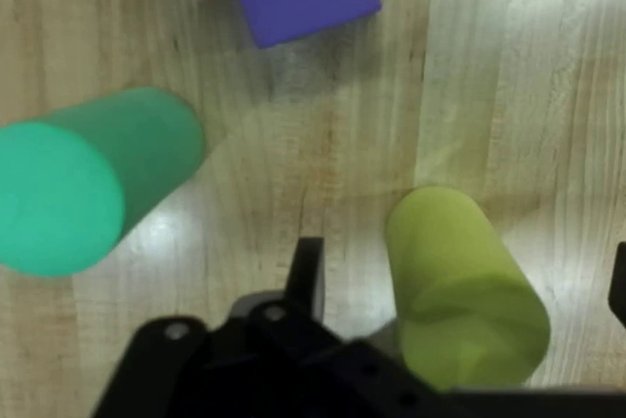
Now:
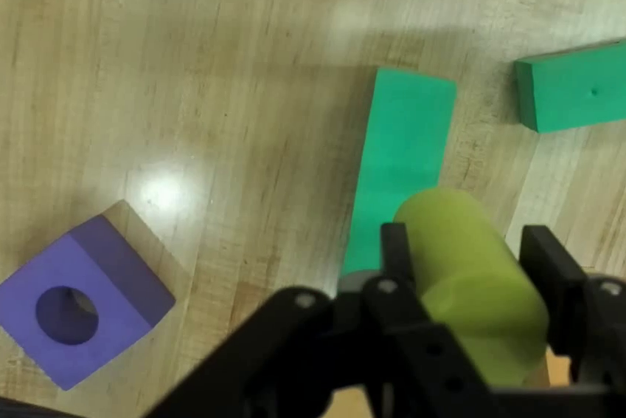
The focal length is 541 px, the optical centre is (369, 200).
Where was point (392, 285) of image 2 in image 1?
on the gripper
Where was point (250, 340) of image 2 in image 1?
on the gripper
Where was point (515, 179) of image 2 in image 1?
out of view
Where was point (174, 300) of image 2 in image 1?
out of view
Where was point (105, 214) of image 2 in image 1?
out of view
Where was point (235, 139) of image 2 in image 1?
out of view
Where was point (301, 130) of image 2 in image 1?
out of view
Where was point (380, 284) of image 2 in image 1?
on the gripper
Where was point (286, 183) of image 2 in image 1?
out of view
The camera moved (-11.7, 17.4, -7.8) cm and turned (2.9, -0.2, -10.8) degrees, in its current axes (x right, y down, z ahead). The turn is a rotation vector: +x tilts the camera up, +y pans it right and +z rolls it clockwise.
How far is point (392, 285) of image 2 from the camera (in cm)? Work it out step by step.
In image 1: it moves with the camera, so can't triangulate
Depth ≈ 12.5 cm
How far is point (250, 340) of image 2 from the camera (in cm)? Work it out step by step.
In image 1: it moves with the camera, so can't triangulate
Depth ≈ 10.4 cm
